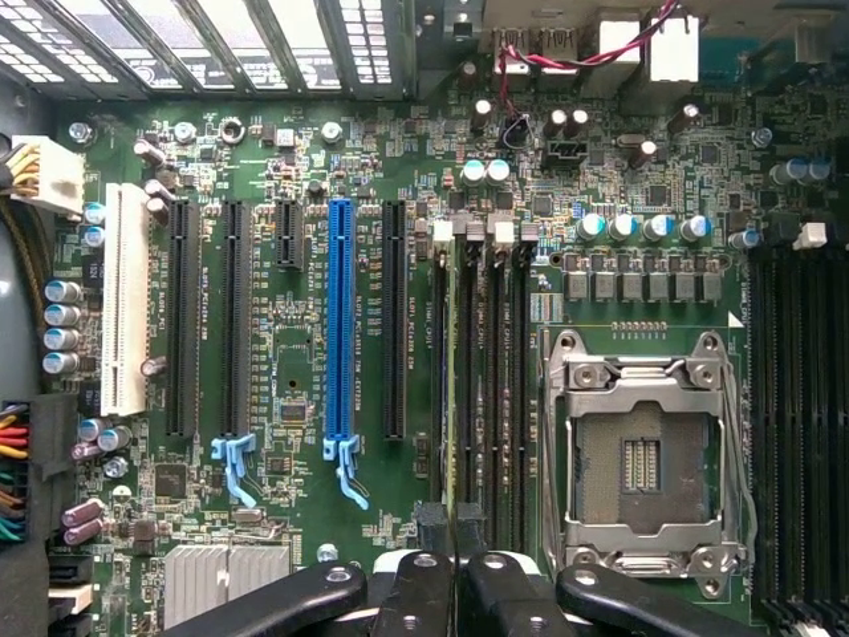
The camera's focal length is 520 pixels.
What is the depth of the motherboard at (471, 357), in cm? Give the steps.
Actual size ≈ 27.2 cm
Opposite edges: (45, 366), (750, 352)
Size in the image = √((750 − 45)² + (366 − 352)²) = 705 px
Distance from the camera = focal length × actual size ÷ size in the image = 520 × 27.2 ÷ 705 = 20.1 cm
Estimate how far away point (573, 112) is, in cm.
19.6
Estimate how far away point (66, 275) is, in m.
0.20
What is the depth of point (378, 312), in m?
0.20
